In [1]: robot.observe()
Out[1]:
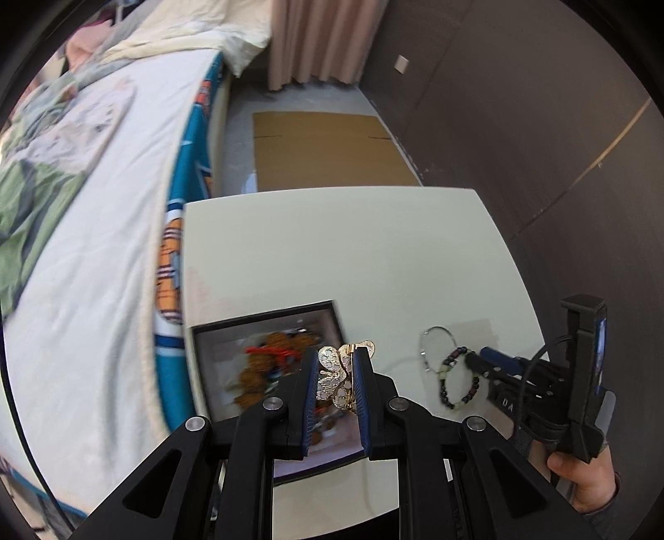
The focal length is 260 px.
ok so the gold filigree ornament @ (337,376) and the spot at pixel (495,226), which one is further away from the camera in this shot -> The spot at pixel (495,226).
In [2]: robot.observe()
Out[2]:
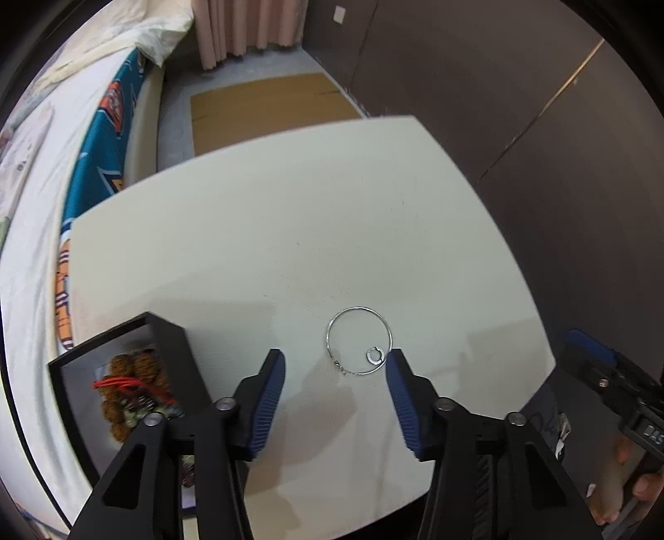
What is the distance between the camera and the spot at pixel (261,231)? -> 19.5 centimetres.
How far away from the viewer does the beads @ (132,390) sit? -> 10.8 centimetres.
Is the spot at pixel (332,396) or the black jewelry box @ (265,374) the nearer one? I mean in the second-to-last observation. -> The spot at pixel (332,396).
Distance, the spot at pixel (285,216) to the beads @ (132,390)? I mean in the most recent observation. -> 17.2 centimetres.
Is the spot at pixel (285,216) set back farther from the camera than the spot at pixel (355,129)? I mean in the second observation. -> Nope.
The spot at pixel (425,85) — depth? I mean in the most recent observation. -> 56.3 centimetres.
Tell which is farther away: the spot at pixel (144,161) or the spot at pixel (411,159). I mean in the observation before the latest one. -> The spot at pixel (411,159).
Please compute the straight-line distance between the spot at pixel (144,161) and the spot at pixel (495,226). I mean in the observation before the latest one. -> 55.1 centimetres.
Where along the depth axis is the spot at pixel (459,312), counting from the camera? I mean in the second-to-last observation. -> 27.2 centimetres.
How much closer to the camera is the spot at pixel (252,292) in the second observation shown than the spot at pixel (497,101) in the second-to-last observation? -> 34.6 centimetres.
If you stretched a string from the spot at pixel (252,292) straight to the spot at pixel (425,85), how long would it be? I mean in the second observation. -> 81.2 centimetres.
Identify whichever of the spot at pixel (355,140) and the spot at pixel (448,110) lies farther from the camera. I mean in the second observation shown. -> The spot at pixel (448,110).
